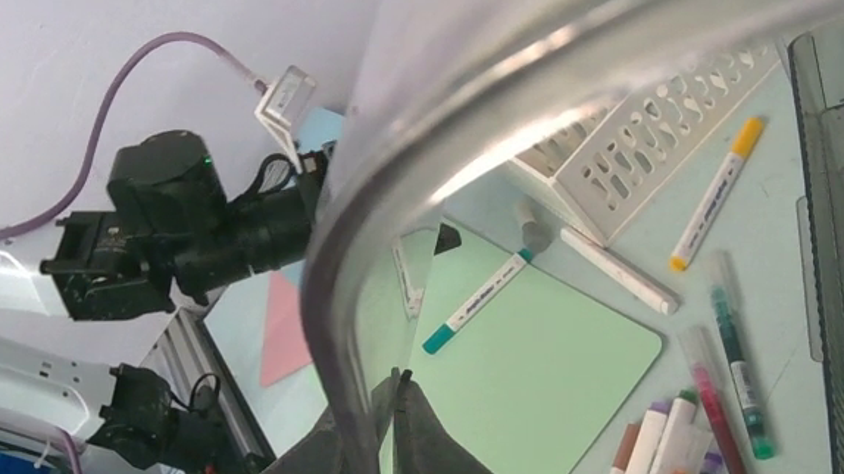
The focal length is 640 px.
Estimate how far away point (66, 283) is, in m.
0.454
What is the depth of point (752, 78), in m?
0.457
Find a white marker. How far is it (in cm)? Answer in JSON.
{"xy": [744, 142], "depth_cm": 44.4}
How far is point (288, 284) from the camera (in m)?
0.794
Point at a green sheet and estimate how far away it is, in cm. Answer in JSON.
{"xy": [533, 376], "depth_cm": 48.4}
